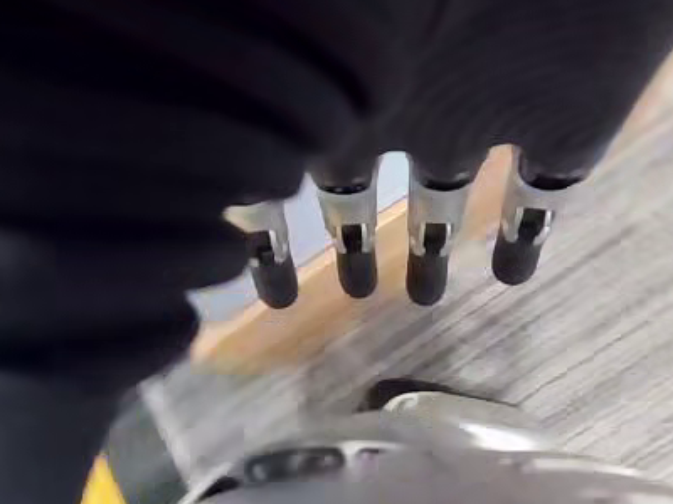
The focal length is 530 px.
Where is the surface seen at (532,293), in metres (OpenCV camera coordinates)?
(0.216, 0.046, 0.574)

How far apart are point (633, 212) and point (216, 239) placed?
1.920 feet

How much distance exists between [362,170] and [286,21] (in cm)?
7.4

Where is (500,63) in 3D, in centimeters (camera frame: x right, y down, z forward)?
(2.5, -2.9, 8.5)

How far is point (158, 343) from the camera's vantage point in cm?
7.3

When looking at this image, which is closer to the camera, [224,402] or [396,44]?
[396,44]

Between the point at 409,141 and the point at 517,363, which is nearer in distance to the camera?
the point at 409,141

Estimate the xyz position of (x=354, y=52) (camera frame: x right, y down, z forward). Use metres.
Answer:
(0.002, -0.025, 0.072)

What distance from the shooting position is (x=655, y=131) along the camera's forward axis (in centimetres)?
56.3

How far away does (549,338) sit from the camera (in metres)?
0.56

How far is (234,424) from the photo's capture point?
0.64 m

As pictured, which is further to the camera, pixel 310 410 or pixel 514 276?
pixel 310 410

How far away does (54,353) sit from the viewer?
0.07m

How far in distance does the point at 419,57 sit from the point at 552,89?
24 millimetres

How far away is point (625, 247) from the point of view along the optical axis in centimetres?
55.4

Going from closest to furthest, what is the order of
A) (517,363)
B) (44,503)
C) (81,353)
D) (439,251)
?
(81,353)
(44,503)
(439,251)
(517,363)

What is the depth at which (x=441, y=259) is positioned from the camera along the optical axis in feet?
0.65

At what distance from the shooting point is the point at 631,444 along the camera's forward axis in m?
0.52

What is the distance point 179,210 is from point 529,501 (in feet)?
0.58

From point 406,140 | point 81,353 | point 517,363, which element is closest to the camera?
point 81,353

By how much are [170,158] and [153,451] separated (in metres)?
0.66

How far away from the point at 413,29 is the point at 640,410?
1.894ft

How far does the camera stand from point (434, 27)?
0.253ft
